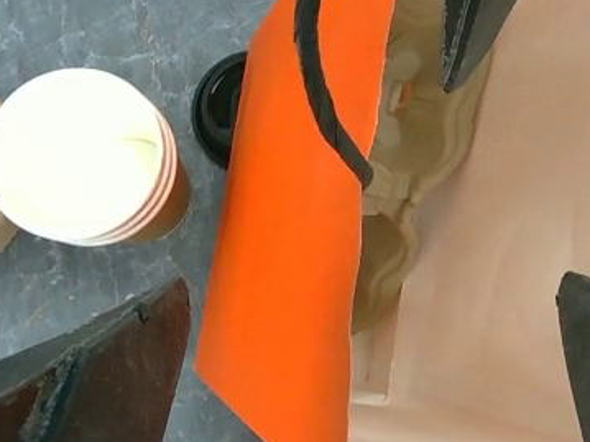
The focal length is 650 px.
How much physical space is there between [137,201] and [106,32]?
196 millimetres

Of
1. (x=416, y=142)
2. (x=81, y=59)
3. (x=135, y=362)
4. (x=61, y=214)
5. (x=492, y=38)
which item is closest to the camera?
(x=135, y=362)

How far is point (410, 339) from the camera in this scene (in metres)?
0.38

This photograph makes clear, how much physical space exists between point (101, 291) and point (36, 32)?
0.628 feet

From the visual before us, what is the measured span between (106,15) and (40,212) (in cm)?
20.2

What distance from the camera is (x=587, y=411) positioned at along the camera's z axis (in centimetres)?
12.3

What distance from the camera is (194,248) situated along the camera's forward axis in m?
0.44

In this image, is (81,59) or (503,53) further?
(81,59)

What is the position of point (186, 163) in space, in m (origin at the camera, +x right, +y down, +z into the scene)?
(-0.073, -0.040, 0.453)

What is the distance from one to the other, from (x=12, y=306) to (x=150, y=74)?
17.9 centimetres

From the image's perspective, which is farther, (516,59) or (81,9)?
(81,9)

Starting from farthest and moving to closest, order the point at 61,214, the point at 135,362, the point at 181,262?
the point at 181,262 > the point at 61,214 > the point at 135,362

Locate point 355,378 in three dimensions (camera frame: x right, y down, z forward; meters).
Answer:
(0.038, 0.096, 0.396)

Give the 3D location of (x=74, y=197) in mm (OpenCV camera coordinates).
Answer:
(-107, -12, 332)

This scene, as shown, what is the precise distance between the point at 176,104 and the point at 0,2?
0.490 ft

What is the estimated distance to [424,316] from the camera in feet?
1.21

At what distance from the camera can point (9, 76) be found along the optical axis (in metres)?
0.47

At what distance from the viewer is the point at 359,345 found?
400 millimetres

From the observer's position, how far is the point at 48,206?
333 millimetres

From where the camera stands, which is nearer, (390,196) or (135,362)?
(135,362)

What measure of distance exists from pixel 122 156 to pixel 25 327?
6.81 inches

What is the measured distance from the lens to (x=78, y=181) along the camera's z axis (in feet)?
1.09

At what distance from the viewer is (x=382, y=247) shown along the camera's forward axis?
0.38m
